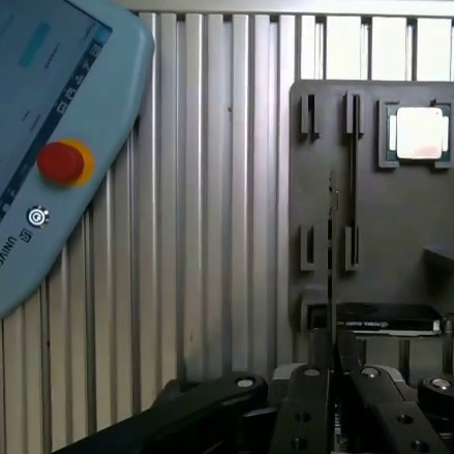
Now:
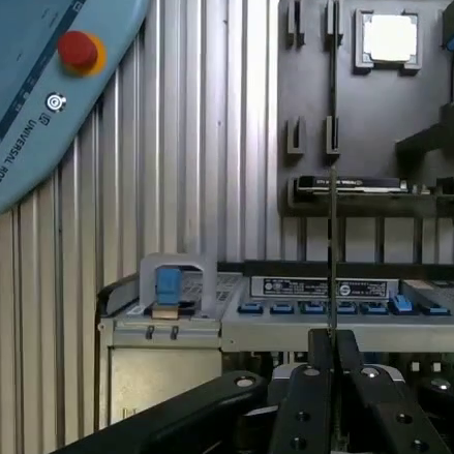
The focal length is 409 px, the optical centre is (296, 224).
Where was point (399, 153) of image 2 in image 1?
[428, 262]
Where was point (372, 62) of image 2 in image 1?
[398, 160]
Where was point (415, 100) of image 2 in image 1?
[446, 200]
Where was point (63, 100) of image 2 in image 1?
[46, 214]
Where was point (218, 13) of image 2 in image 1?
[222, 101]
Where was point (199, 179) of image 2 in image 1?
[200, 288]
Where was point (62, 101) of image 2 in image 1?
[45, 215]
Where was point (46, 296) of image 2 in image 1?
[32, 417]
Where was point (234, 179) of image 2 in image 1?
[240, 288]
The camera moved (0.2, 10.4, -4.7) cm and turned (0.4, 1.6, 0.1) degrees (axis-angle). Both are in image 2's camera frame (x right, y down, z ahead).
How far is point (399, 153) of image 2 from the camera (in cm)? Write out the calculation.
Match in image 1: (428, 262)
Lens distortion: small
With the camera's turn undone = (428, 262) rotated by (-0.4, -1.6, -0.1) degrees = (416, 264)
Parallax in y = 264 − 153 = 111 px
Pixels from centre = 264 − 224 = 40 px
Depth = (focal length × move down − pixels from centre × move ahead) ÷ parallax = (409 × 10.4 − 40 × (-4.7)) ÷ 111 = (4253.6 − (-188)) ÷ 111 = 4441.6 ÷ 111 = 40.0 cm
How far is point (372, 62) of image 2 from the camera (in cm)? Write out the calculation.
Match in image 1: (398, 160)
Lens distortion: small
With the camera's turn undone = (398, 160) rotated by (-0.4, -1.6, -0.1) degrees = (386, 163)
Parallax in y = 163 − 62 = 101 px
Pixels from centre = 163 − 224 = -61 px
Depth = (focal length × move down − pixels from centre × move ahead) ÷ parallax = (409 × 10.4 − (-61) × (-4.7)) ÷ 101 = (4253.6 − 286.7) ÷ 101 = 3966.9 ÷ 101 = 39.3 cm
